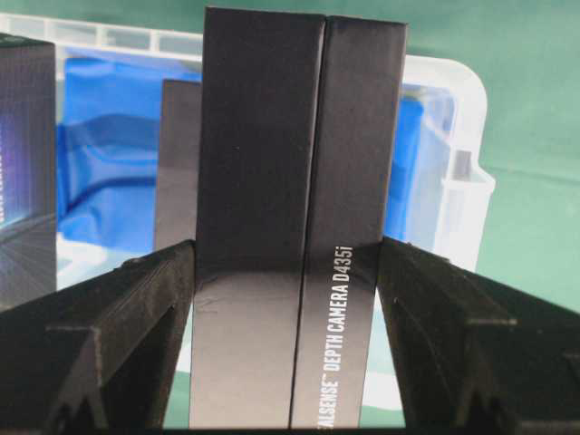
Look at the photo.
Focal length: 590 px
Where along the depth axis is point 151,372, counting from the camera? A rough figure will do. 123 mm
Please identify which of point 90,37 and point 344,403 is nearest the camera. point 344,403
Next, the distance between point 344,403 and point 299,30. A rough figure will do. 100 mm
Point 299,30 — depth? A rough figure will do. 136 mm
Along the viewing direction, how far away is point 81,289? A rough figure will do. 109 mm
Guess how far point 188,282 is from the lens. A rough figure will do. 144 mm
